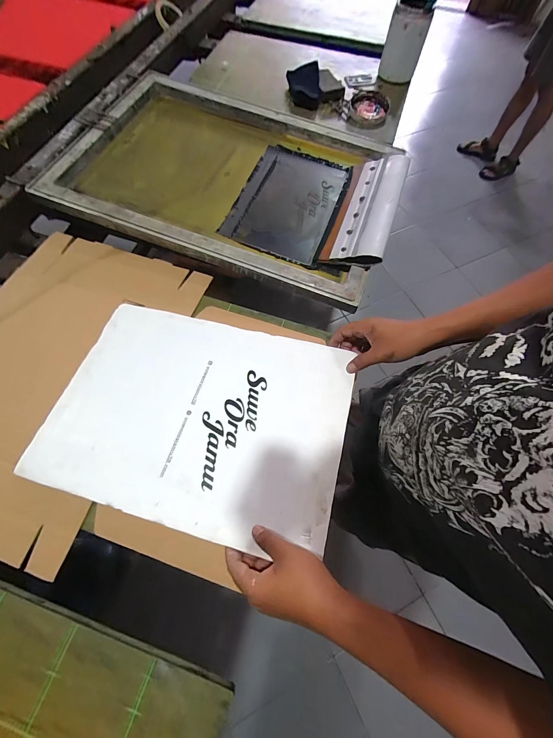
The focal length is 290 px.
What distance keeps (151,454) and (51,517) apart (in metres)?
0.155

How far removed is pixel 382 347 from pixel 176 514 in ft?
1.123

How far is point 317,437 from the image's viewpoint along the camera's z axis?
0.403 meters

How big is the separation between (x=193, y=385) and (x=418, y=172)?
2.636 m

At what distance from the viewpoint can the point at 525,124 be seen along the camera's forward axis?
1.833m

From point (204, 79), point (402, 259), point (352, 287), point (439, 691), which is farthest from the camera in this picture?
point (402, 259)

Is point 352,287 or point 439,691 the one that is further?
point 352,287

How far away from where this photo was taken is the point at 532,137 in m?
1.918

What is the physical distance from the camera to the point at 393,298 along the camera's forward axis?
179.4 centimetres

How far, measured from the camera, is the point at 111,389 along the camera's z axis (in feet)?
1.458

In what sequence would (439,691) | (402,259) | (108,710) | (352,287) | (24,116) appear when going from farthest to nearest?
(402,259) > (24,116) > (352,287) > (108,710) > (439,691)

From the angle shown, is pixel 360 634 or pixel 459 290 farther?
pixel 459 290

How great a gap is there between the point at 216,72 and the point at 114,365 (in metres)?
0.946

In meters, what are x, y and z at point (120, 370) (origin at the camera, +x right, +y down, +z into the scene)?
(-0.242, 0.002, 0.455)

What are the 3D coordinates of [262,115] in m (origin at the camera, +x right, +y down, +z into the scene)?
(-0.033, -0.597, 0.693)

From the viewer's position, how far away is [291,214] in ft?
2.055

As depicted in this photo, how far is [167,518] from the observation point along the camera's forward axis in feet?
1.190

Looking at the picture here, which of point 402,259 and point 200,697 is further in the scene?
point 402,259

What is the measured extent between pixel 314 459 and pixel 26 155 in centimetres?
92.2

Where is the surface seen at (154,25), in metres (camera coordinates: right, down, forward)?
(-0.352, -0.992, 0.851)

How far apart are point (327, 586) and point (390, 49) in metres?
1.191

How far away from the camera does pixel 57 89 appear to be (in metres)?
0.712

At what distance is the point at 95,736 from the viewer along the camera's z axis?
1.033 ft
